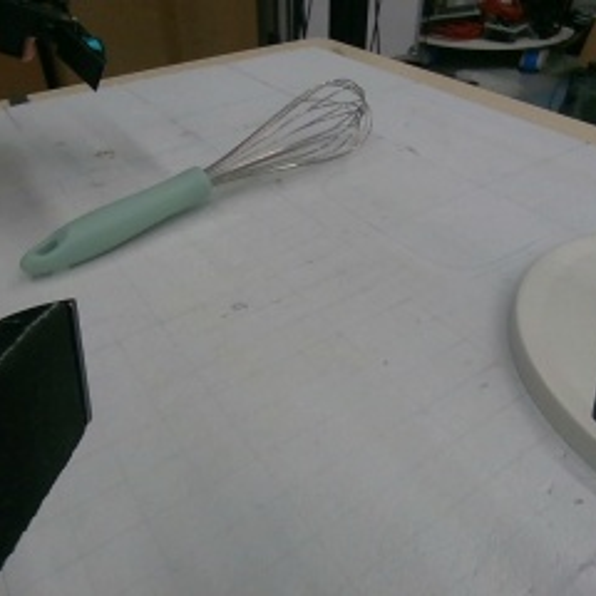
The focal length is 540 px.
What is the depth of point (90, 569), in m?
0.181
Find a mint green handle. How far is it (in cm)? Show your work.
Location: (95, 232)
Edges: (22, 269), (206, 177)
Size in pixels = sqrt((206 - 22)^2 + (269 - 177)^2) = 206 px
Actual size: about 12.7 cm
Depth = focal length * actual size / size in pixels = 540 * 12.7 / 206 = 33.3 cm
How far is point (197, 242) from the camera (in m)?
0.340
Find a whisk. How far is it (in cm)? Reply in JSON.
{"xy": [316, 130], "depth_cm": 47.6}
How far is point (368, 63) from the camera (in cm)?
63.4
